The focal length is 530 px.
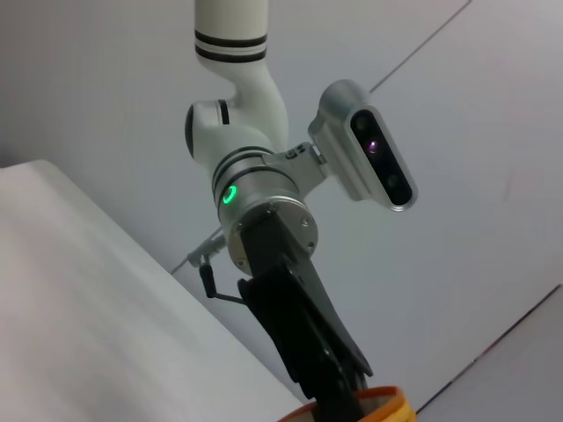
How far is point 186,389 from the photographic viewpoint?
0.590 metres

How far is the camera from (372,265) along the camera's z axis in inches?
33.14

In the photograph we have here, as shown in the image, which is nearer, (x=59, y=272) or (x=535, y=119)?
(x=59, y=272)

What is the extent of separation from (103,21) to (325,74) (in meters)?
0.311

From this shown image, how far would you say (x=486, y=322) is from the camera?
34.94 inches

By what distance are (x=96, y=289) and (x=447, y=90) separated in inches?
21.60

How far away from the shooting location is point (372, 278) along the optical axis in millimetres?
848

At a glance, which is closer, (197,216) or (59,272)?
(59,272)

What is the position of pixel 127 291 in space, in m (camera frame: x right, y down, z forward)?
(-0.196, 0.098, 0.659)

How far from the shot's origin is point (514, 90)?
789 millimetres

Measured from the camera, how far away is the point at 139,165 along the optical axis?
0.782m

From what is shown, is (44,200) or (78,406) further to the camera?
(44,200)

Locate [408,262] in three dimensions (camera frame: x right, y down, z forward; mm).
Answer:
(192, 80, 846)

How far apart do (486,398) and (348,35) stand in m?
0.582

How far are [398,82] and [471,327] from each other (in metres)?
0.421

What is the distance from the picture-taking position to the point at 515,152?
815 mm

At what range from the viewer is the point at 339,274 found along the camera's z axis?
33.09 inches

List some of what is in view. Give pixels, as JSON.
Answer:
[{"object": "bag", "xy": [380, 403]}]
